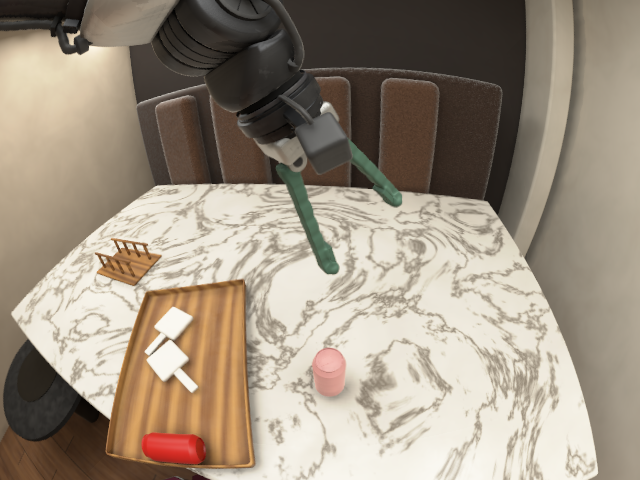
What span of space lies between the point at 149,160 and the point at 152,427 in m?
1.864

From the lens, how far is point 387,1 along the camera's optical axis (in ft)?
3.669

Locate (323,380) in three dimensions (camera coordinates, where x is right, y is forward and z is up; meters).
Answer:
(0.006, 0.425, -0.251)

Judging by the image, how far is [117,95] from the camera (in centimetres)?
156.5

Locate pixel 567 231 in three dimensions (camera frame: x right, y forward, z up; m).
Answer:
(1.527, 1.117, 0.052)

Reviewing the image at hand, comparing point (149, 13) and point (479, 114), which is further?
point (479, 114)

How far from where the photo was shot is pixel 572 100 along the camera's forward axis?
0.919 metres

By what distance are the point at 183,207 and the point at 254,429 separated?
3.793 feet

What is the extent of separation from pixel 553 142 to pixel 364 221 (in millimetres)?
1313

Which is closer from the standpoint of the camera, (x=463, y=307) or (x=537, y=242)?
(x=463, y=307)

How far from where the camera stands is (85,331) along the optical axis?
57.5 cm

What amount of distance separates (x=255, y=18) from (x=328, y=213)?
39.56 inches

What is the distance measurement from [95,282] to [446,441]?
1.226 meters

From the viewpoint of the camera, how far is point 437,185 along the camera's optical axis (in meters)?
1.351

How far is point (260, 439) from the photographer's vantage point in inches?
15.71

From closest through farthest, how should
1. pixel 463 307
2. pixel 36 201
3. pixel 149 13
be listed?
pixel 149 13 < pixel 463 307 < pixel 36 201

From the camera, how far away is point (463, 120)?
1116mm

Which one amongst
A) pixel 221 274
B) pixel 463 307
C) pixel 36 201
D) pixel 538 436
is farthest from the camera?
pixel 36 201

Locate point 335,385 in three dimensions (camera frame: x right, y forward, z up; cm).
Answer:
(2.9, 43.9, -27.0)

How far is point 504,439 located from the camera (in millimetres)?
333

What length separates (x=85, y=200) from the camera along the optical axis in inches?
58.54

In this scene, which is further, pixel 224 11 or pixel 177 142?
pixel 177 142

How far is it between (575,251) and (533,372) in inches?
45.89
